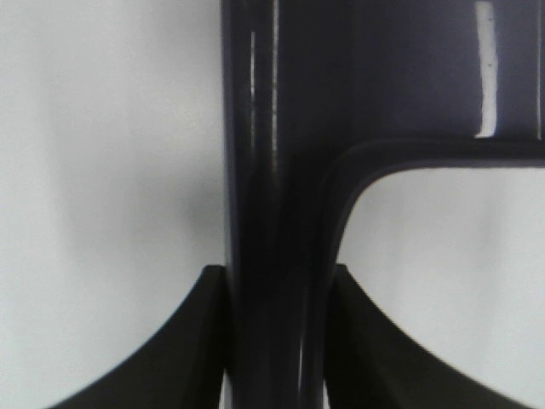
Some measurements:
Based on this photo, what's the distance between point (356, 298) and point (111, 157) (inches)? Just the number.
4.1
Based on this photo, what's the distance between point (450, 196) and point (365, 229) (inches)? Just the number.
1.4
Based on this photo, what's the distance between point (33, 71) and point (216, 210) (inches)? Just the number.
3.1
